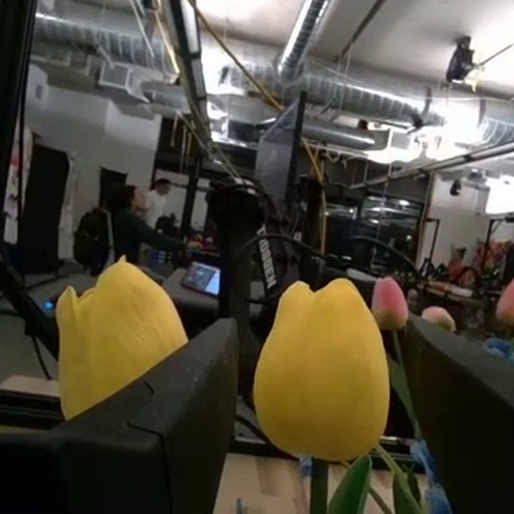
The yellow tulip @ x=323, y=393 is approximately 3 cm in width.
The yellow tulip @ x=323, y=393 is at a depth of 11 cm.
